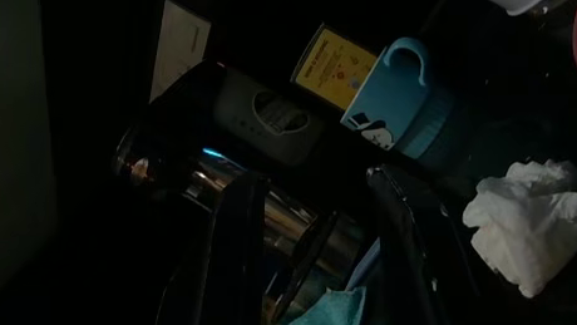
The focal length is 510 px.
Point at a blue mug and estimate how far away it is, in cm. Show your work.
Pixel: (399, 109)
Opposite edges: (369, 75), (444, 122)
Span in the image = √((444 − 369)² + (122 − 75)²) = 89 px
True span ≈ 8.3 cm
Distance = focal length × true span ÷ span in the image = 510 × 8.3 ÷ 89 = 47.6 cm
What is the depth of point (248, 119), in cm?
59.7
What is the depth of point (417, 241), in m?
0.078
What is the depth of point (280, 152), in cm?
58.6
